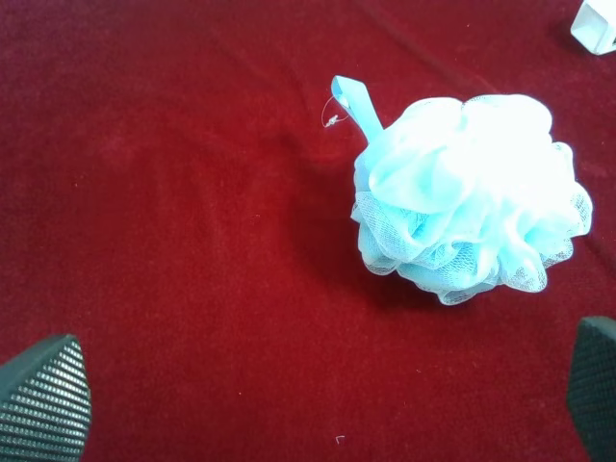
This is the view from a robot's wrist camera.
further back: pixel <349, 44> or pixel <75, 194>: pixel <349, 44>
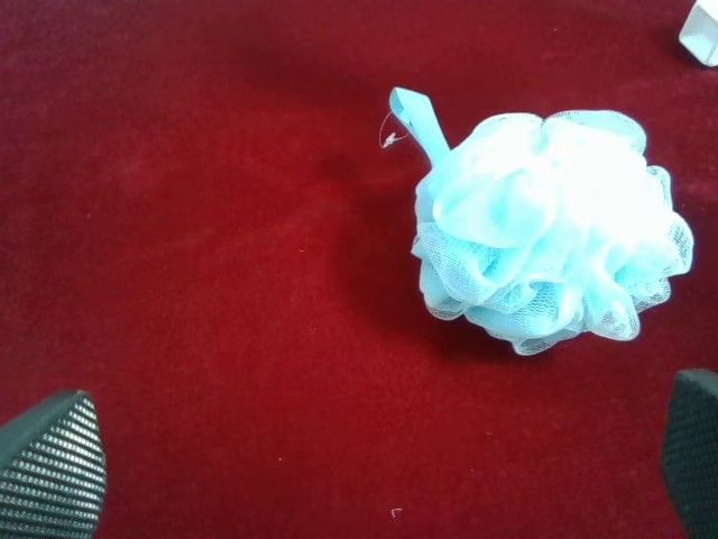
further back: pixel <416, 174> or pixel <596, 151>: pixel <416, 174>
